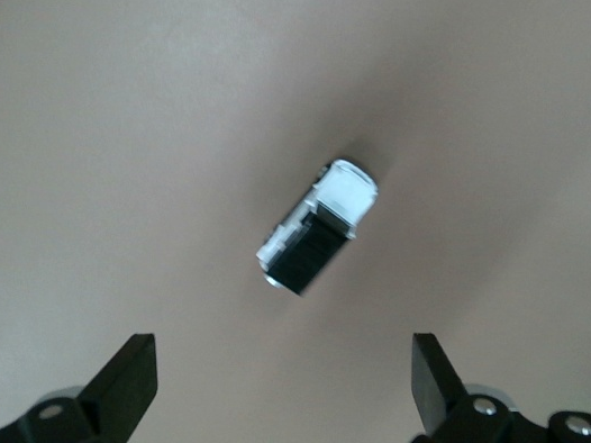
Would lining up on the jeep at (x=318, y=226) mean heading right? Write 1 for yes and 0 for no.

1

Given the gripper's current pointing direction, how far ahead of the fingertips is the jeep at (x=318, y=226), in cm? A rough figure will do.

21 cm.

